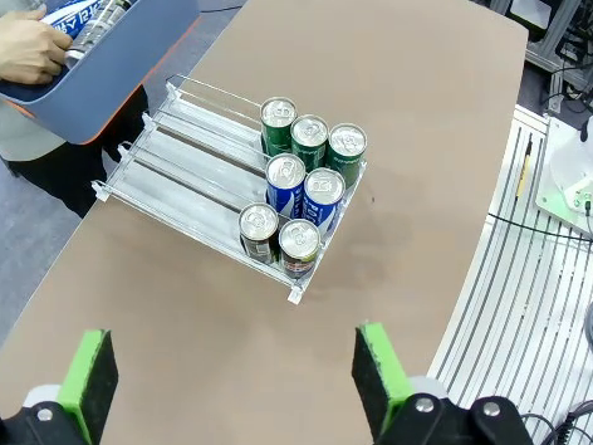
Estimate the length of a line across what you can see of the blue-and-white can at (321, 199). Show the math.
True size ≈ 4.4 cm
Edge pixels: (305, 194), (338, 205)
Size in pixels = √((338 − 305)² + (205 − 194)²) = 35 px
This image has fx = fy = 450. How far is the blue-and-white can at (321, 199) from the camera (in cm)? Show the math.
Depth = focal length × true size / size in pixels = 450 × 4.4 / 35 = 56.6 cm
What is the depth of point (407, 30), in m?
0.840
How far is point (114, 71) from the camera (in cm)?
54.1
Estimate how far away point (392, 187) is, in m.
0.703
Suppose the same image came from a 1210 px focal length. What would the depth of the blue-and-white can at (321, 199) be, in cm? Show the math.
Depth = focal length × true size / size in pixels = 1210 × 4.4 / 35 = 152.1 cm
